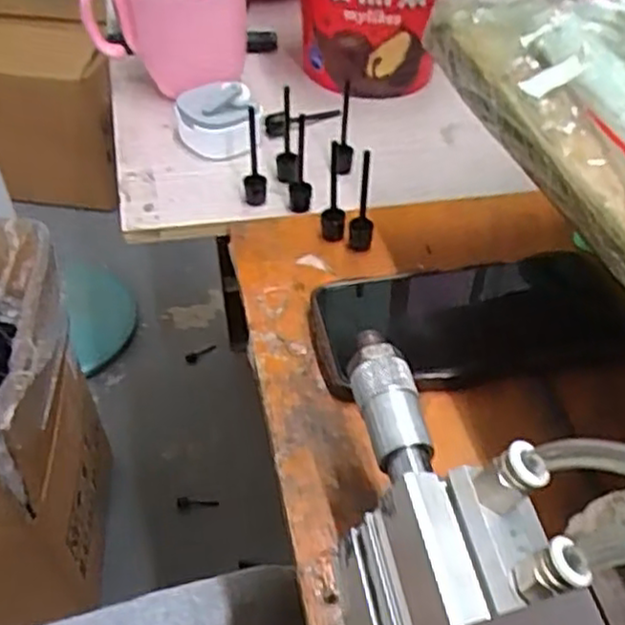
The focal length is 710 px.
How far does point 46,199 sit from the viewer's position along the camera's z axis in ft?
5.369

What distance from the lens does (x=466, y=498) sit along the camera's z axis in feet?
0.687

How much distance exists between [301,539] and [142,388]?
1.052m

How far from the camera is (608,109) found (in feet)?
0.890

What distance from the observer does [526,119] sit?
29.2cm

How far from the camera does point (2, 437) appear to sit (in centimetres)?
68.0

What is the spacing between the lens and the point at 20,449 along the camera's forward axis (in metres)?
0.692

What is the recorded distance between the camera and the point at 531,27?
32.3 centimetres

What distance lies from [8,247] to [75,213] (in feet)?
2.573

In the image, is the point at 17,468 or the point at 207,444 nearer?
the point at 17,468

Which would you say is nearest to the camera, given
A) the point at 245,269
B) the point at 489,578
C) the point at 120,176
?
the point at 489,578

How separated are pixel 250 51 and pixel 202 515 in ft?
2.407

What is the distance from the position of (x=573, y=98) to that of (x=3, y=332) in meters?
0.789

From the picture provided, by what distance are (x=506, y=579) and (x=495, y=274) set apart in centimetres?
34.8

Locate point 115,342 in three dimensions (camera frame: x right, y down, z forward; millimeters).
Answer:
(-365, 61, 1356)

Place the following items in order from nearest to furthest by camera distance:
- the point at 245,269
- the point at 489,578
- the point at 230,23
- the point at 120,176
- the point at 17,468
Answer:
the point at 489,578
the point at 245,269
the point at 120,176
the point at 230,23
the point at 17,468

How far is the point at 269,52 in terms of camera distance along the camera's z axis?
2.013ft

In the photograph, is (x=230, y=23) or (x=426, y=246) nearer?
(x=426, y=246)

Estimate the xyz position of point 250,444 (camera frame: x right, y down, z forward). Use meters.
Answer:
(-0.104, 0.228, 1.207)

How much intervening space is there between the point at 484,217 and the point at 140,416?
3.100 ft

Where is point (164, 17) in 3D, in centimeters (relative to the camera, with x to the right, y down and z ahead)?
(-10.2, -20.4, 53.3)

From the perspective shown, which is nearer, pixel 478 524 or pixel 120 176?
pixel 478 524

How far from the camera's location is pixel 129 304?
56.35 inches
